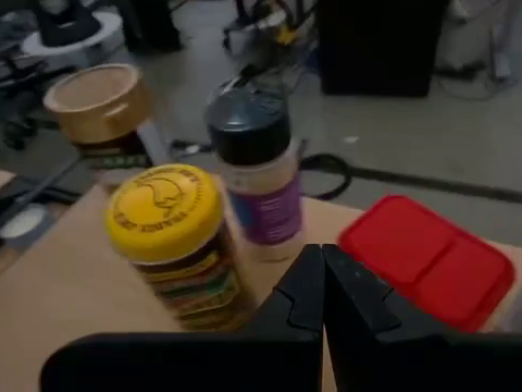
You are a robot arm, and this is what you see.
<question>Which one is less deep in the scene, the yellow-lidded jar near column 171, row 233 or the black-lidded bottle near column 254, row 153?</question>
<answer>the yellow-lidded jar</answer>
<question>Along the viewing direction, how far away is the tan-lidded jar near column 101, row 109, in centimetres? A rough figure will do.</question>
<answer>22cm</answer>
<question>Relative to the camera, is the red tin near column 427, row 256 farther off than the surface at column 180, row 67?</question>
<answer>no</answer>
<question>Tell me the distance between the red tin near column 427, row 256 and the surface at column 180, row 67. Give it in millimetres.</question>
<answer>2714mm</answer>
